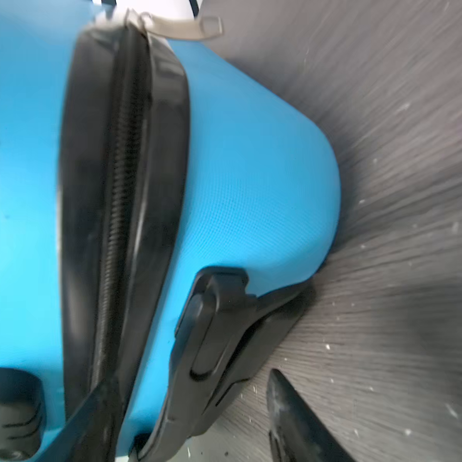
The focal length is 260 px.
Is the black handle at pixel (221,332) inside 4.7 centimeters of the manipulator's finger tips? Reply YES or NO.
YES
